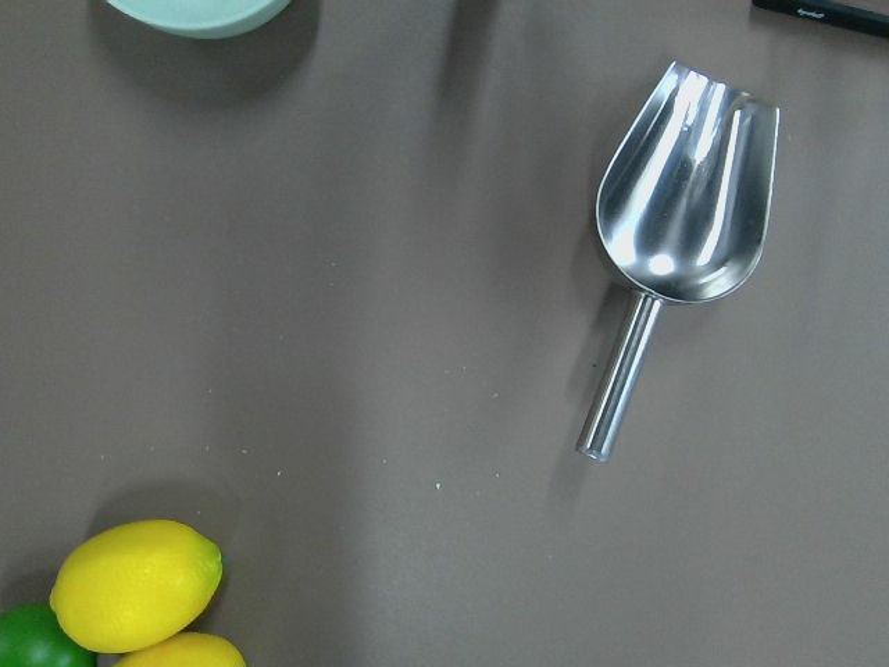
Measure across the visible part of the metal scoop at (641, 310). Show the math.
Real span: about 23.2 cm
Edges: (581, 452), (735, 90)
Span in pixels = sqrt((735 - 581)^2 + (452 - 90)^2) = 393 px
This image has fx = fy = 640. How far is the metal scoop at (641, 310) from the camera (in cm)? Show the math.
Depth = focal length * real span / span in pixels = 640 * 23.2 / 393 = 37.8 cm
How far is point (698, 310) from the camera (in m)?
0.396
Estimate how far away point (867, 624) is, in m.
0.407
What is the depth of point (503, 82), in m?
0.386
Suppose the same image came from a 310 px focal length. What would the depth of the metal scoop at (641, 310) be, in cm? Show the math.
Depth = focal length * real span / span in pixels = 310 * 23.2 / 393 = 18.3 cm
